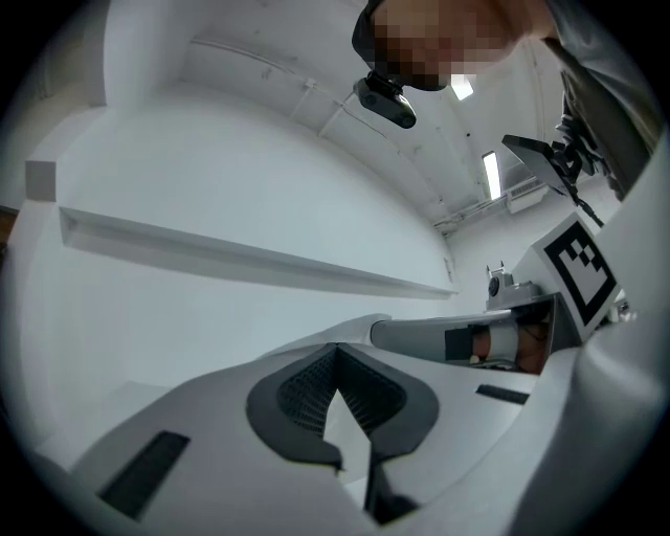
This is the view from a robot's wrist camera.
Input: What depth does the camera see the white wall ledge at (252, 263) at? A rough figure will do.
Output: About 0.9 m.
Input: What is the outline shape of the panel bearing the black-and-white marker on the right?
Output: Four-sided, like a tilted square
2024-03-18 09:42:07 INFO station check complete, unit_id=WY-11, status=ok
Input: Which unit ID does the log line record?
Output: WY-11
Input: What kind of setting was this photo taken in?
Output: It was taken indoors, in a room with plain white walls.
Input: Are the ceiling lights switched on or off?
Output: The ceiling lights are switched on.
